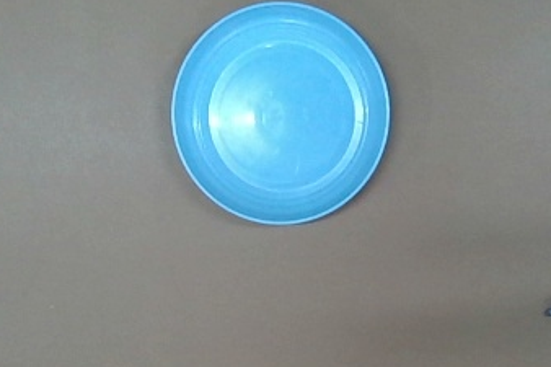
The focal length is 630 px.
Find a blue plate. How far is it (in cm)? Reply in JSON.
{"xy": [281, 111], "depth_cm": 59.4}
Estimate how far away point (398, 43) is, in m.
0.586
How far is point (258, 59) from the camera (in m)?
0.586
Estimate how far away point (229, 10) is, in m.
0.585
